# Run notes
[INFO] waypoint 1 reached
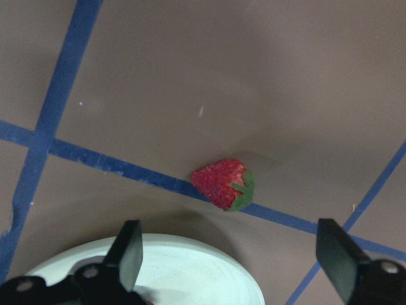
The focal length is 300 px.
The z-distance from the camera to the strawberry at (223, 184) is 0.167 meters.
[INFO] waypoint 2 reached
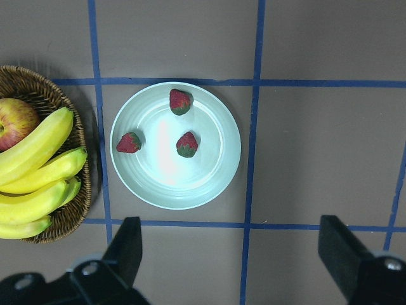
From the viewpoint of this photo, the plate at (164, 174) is 0.475 meters away.
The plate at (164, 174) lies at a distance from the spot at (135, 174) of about 0.046 meters.
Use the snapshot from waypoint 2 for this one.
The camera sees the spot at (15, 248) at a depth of 0.533 meters.
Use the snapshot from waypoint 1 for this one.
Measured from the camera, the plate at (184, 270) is 0.209 meters away.
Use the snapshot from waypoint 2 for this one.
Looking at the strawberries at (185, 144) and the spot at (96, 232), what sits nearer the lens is the strawberries at (185, 144).
